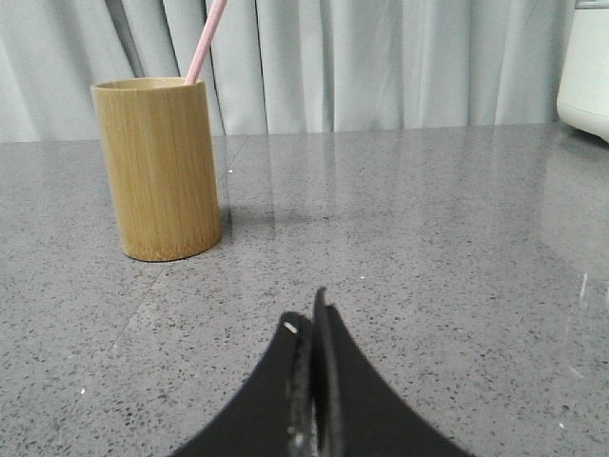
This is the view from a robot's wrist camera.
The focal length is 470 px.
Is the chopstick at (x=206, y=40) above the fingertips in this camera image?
Yes.

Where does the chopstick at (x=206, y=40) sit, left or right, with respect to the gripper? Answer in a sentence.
Relative to my fingers, the chopstick at (x=206, y=40) is on my left.

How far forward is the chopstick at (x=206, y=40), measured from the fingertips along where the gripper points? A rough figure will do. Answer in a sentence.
The along-axis distance from the fingertips to the chopstick at (x=206, y=40) works out to 25 cm.

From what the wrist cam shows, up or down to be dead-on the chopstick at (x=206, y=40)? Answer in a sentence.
In the camera picture, the jaws need to travel toward the chopstick at (x=206, y=40) by going up.

